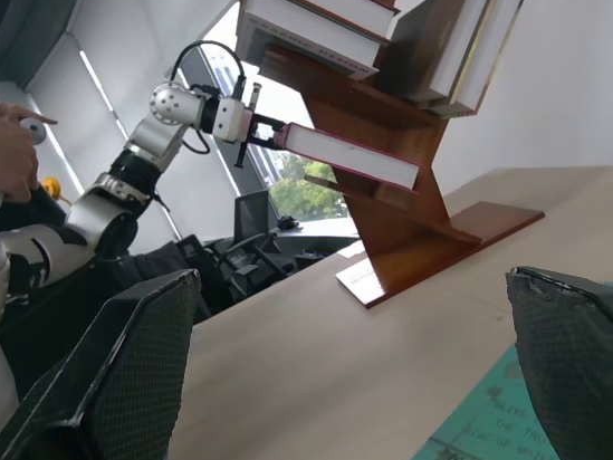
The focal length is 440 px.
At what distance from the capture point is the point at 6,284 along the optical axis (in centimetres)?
39.7

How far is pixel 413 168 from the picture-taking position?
1.669 ft

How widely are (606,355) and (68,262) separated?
525 mm

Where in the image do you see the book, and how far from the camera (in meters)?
(352, 155), 0.496 meters

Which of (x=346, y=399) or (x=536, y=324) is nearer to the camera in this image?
(x=536, y=324)

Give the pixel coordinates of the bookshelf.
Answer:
(408, 224)

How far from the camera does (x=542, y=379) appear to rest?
8.4cm

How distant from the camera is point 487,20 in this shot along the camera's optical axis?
47.6cm

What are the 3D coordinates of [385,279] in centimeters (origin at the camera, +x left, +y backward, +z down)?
(-11.3, -62.0, 7.1)

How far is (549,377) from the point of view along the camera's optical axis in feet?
0.27

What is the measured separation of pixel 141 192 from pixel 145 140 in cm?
6.6

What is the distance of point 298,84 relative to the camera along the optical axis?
2.024 feet

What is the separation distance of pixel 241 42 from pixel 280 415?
42.5 centimetres

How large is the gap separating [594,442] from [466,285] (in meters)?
0.47

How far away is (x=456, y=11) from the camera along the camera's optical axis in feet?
1.59

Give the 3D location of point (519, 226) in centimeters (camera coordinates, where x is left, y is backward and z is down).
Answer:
(-28.5, -58.1, -0.5)

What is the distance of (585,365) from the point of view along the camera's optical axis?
0.07 metres

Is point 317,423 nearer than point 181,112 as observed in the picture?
Yes

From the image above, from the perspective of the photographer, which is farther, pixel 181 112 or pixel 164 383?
pixel 181 112
